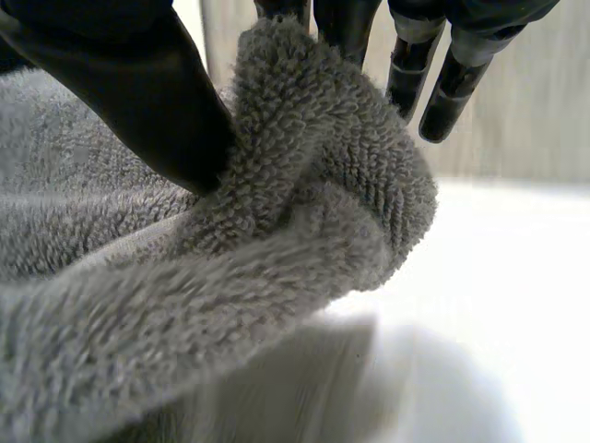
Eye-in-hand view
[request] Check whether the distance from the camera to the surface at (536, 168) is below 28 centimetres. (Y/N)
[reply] N
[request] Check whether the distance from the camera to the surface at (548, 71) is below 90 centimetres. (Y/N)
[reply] Y
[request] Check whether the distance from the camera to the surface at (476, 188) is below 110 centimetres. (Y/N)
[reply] Y
